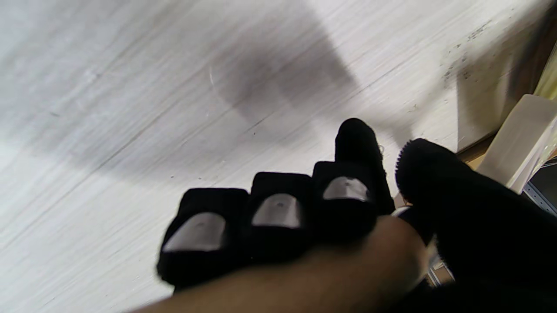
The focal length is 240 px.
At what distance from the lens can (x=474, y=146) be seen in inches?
9.51

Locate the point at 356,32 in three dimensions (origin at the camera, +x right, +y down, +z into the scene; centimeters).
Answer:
(3.2, -5.4, 10.4)

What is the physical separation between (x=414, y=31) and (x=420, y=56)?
1.8 centimetres

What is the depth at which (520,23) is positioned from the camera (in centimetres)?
13.0

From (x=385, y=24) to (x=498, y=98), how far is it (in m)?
0.15

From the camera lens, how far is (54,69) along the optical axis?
7.5cm

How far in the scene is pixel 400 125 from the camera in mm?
170

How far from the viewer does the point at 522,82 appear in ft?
0.60

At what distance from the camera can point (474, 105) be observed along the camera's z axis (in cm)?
18.2

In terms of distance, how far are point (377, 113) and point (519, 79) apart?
126 mm

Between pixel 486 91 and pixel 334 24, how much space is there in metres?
0.15

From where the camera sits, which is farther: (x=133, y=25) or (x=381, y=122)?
(x=381, y=122)

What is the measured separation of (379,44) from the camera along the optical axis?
0.11m

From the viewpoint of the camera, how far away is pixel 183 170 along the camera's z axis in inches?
5.29

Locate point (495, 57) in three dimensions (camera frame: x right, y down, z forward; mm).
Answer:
(133, -61, 147)

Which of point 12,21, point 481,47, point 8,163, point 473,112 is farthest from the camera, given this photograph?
point 473,112

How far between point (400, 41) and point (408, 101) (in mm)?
49

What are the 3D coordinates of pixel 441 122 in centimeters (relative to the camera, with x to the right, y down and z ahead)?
(12.2, -2.5, 18.4)

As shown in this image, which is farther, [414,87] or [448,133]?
[448,133]

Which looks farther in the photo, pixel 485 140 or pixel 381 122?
pixel 485 140

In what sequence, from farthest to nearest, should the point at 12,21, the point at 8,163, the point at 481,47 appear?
the point at 481,47 > the point at 8,163 > the point at 12,21

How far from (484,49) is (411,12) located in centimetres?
6.9

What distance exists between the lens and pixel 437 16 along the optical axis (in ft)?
0.36
